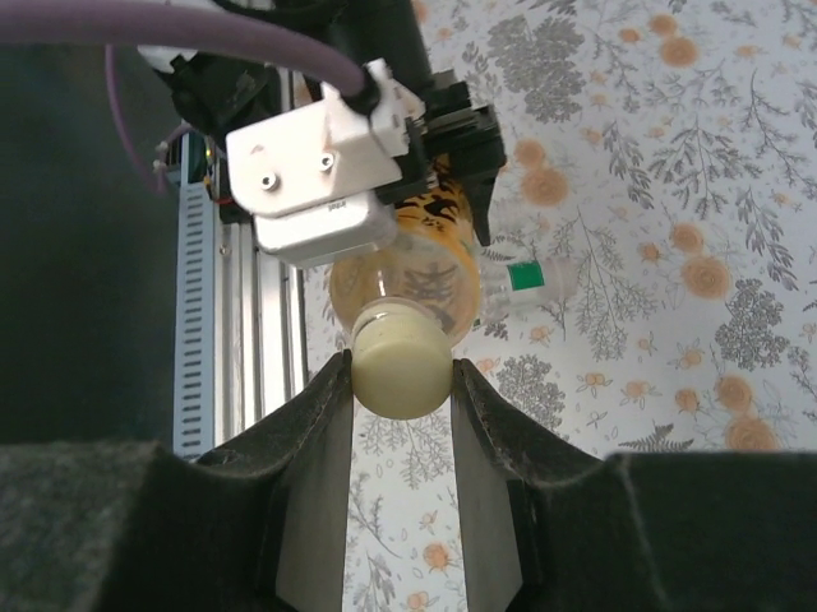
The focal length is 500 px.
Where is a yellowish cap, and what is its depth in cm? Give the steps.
Location: (401, 364)
Endpoints: (352, 358), (452, 358)
Apparent span = 452 - 352 = 100 px
Actual span ≈ 2.8 cm
Depth = focal length × actual span / apparent span = 500 × 2.8 / 100 = 14.0 cm
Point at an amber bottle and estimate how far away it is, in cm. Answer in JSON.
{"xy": [418, 274], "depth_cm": 19.1}
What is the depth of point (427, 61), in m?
0.216
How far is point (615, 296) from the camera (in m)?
0.465
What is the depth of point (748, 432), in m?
0.416
